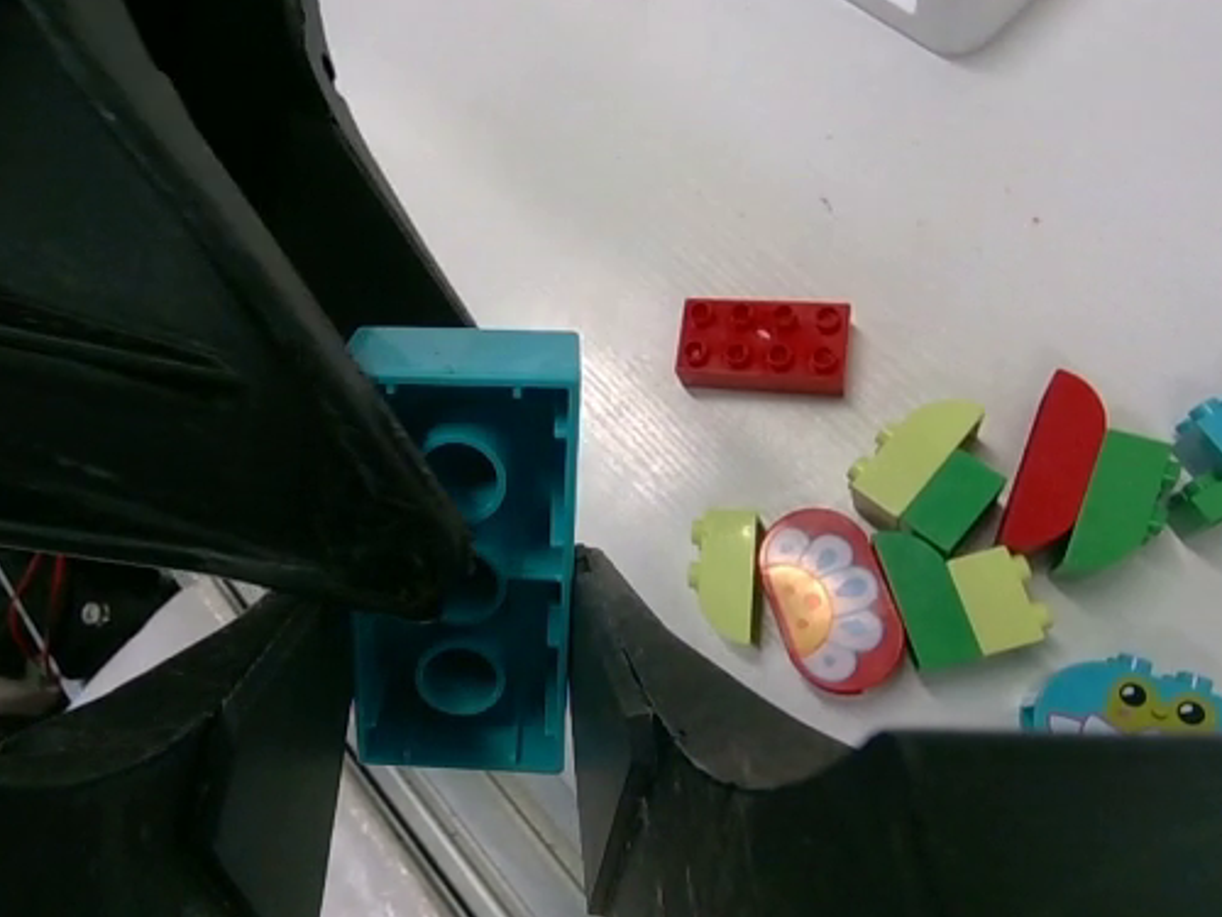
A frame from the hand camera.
- Suppose the teal-blue lego located at <463, 690> is pushed on its left side, camera view. Does it slide toward the red lego located at <734, 343>?
= yes
- Suppose a sound pulse were emitted from the camera. Which would it hit later, the teal-blue lego located at <463, 690> or the yellow-green lego located at <724, 575>?
= the yellow-green lego
- If a sheet were pulled sideways across the picture so it covered the teal-blue lego located at <463, 690> before the yellow-green lego located at <724, 575>, which side would it come from, right or left?
= left
- Moving the teal-blue lego located at <463, 690> and the red lego located at <734, 343> only sideways so that one eclipses the other as seen from the camera, which gets eclipsed, the red lego located at <734, 343> or the teal-blue lego located at <463, 690>?
= the red lego
